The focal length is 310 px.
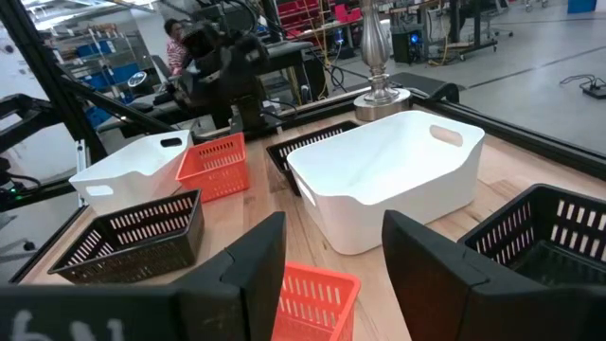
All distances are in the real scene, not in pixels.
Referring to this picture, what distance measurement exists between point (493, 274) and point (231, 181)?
0.469 m

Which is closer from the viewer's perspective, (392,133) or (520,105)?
(392,133)

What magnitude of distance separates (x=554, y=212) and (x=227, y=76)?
47.4 cm

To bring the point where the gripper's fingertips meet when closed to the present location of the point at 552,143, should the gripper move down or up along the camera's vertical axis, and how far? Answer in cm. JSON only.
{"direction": "up", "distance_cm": 5.6}

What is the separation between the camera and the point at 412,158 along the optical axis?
0.431 meters

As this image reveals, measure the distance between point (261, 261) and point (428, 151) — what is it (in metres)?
0.392

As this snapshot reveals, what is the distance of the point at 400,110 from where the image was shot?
655 mm

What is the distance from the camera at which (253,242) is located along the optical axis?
7.9 cm

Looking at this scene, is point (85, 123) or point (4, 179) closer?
point (85, 123)

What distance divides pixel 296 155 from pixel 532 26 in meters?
5.035

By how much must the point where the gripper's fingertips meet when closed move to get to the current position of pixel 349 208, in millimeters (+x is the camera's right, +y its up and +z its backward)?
(34, -16, -179)

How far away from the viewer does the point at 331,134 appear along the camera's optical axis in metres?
0.554

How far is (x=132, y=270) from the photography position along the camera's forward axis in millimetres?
350

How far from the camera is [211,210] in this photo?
477mm

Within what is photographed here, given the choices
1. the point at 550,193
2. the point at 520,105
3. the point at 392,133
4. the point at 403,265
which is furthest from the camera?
the point at 520,105

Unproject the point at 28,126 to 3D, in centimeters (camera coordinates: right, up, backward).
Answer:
(-90.6, 15.0, -100.1)

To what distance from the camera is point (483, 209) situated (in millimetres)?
336

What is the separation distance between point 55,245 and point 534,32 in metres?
4.936

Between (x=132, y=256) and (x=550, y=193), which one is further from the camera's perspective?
(x=132, y=256)

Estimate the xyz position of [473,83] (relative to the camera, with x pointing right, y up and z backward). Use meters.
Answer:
(1.522, 0.784, -2.707)

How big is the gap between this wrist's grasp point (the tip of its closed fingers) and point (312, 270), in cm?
14.2

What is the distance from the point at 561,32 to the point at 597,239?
14.608ft

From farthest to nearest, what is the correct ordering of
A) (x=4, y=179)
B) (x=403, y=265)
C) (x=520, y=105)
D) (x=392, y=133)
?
(x=520, y=105) → (x=4, y=179) → (x=392, y=133) → (x=403, y=265)

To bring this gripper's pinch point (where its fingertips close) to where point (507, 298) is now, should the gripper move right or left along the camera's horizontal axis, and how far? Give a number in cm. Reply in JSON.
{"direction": "right", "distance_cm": 2.2}

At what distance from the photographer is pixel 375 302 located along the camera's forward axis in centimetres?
26.4

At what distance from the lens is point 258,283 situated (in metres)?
0.068

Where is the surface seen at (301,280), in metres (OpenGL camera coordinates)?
(-0.001, -0.088, -0.247)
